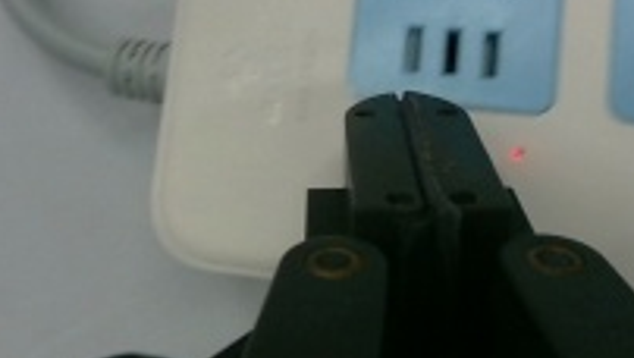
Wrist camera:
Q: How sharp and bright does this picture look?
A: The picture is rather dim and soft, with blurry detail.
Q: What's the distance to the small red light at (x=519, y=155) from the camera position? In inches, please. Round it.
A: 4 inches
Q: Measure the small red light at (x=519, y=155) to the surface at (x=51, y=293), straight line. In inches, please. Round it.
A: 4 inches
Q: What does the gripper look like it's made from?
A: The gripper seems to be made mostly of black plastic.
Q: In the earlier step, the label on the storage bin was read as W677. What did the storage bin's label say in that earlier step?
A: The storage bin's label said W677.
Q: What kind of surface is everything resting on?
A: A plain grey surface
